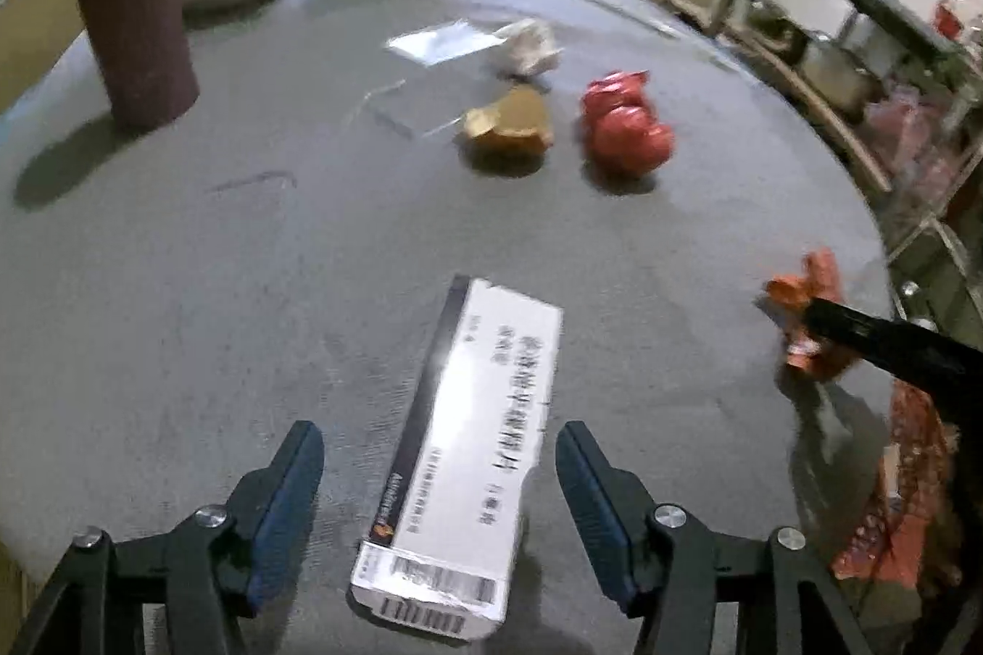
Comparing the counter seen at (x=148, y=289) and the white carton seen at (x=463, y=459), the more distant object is the counter.
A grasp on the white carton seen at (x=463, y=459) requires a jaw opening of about 45mm.
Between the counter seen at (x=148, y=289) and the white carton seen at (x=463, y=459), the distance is 149mm.
